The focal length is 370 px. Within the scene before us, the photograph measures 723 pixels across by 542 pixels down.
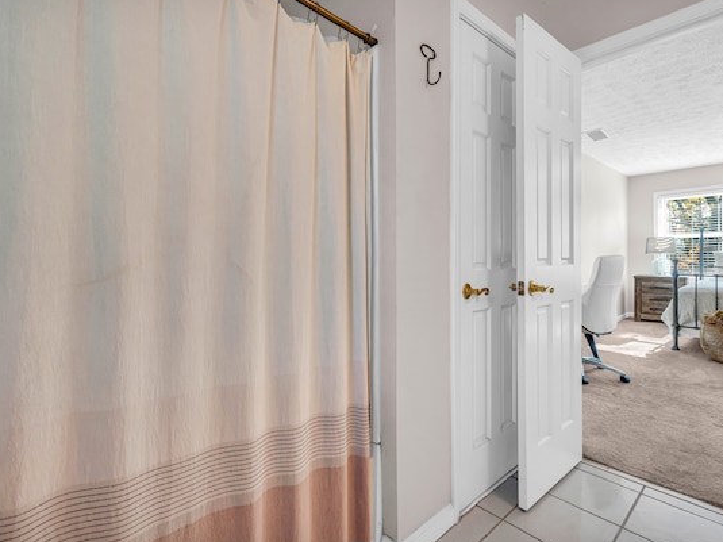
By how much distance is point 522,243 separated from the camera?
1.59m

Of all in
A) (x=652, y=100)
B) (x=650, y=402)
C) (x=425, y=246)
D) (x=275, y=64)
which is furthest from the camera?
(x=652, y=100)

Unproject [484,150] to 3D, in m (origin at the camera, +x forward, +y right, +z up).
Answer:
(1.73, 0.56, 0.55)

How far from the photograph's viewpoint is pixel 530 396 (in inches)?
63.3

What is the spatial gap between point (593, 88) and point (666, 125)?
1.61 m

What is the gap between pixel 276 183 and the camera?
1.09m

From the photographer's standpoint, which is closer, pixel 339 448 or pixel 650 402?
pixel 339 448

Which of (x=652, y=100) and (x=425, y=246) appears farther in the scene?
(x=652, y=100)

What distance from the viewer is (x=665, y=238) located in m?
6.20

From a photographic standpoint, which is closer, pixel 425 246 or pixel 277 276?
pixel 277 276

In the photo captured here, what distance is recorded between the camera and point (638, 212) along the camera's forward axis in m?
6.86

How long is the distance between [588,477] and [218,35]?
2427 millimetres

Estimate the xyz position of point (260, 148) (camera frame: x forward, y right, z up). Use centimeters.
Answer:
(104, -30, 35)

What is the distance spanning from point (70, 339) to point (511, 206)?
1.83 m

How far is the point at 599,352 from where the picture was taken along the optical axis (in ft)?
14.1

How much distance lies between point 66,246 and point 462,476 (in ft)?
5.39

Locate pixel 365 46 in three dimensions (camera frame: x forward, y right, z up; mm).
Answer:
(1377, 10, 837)

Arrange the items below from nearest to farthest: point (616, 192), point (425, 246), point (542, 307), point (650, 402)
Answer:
point (425, 246)
point (542, 307)
point (650, 402)
point (616, 192)

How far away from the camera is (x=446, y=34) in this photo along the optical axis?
4.92 feet

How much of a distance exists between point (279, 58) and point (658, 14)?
6.08 feet

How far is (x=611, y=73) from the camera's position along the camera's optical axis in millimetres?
3356

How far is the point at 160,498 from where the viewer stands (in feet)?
2.85

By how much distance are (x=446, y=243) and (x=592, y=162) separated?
5.71 m
